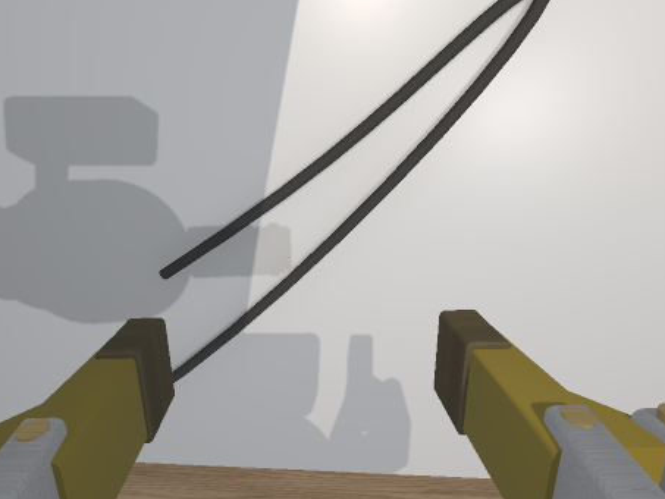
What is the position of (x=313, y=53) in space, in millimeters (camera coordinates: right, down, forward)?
(-10, -92, 188)

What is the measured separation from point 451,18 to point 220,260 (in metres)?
0.16

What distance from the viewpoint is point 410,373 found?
0.797ft

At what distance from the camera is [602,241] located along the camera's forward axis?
222 mm

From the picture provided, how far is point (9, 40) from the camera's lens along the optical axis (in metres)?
0.18

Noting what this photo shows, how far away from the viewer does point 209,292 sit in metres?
0.22

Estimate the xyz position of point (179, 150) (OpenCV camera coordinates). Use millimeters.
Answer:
(-79, -51, 198)

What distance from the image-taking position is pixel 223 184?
8.04 inches

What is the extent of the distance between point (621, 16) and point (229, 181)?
19.5 cm

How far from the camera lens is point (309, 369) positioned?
0.24 meters

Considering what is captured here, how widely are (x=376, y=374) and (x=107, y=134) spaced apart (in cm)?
20.1

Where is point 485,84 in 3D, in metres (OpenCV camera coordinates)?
(0.069, -0.076, 0.190)

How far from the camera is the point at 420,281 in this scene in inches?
8.86

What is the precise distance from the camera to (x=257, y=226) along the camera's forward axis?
21.2 cm

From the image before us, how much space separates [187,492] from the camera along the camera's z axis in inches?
43.86
